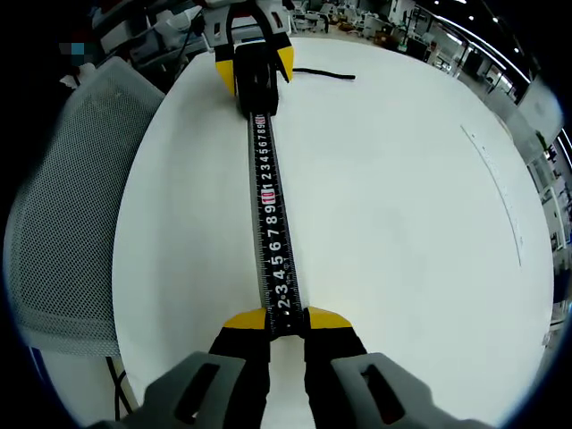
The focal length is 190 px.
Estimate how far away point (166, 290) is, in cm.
13.0
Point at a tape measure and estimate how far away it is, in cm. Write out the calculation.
Position in the image: (273, 245)
Endpoints: (253, 227), (287, 221)
Size in pixels = sqrt((287 - 253)^2 + (227 - 221)^2) = 35 px
True size ≈ 2.5 cm
Distance = focal length * true size / size in pixels = 190 * 2.5 / 35 = 13.6 cm
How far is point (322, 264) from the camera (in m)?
0.14
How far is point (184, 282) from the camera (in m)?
0.13
